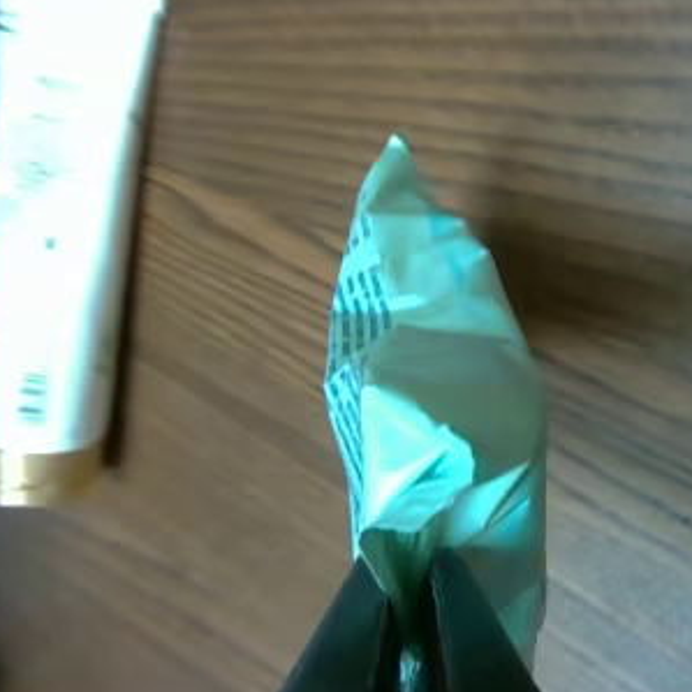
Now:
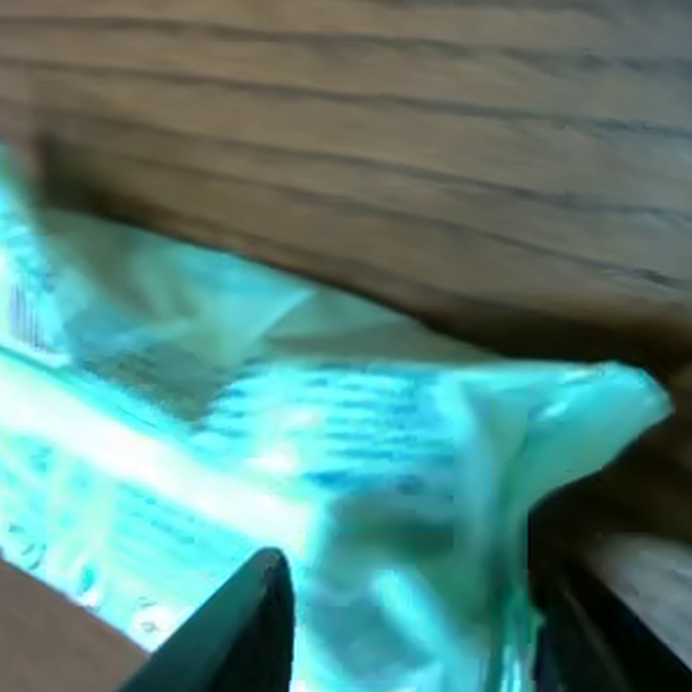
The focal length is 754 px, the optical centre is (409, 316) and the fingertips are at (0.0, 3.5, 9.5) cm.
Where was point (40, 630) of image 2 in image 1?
[277, 567]
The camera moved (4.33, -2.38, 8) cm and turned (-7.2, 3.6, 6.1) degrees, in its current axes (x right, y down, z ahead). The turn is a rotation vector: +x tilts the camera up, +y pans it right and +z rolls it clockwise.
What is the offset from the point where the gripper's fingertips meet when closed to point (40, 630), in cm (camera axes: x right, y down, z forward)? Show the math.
In image 1: (277, 567)
Lens distortion: small
Without the rotation = (277, 567) rotated by (7.2, -3.6, -6.1) degrees = (255, 483)
Shift in x = 255 - 40 = 215 px
Pixels from centre = 255 - 409 = -154 px
Depth = (focal length × move right - pixels from centre × move ahead) / shift = (754 × 4.33 - (-154) × 8) / 215 = (3264.82 - (-1232)) / 215 = 4496.82 / 215 = 20.9 cm
Right of the camera ≈ -10.4 cm
Down from the camera ≈ 8.8 cm
From the fingertips = (right, down, depth) - fingertips = (-10.4, 8.8, 20.9) - (0.0, 3.5, 9.5) = (-10.4, 5.3, 11.4) cm
Is that point where the fingertips would close? no
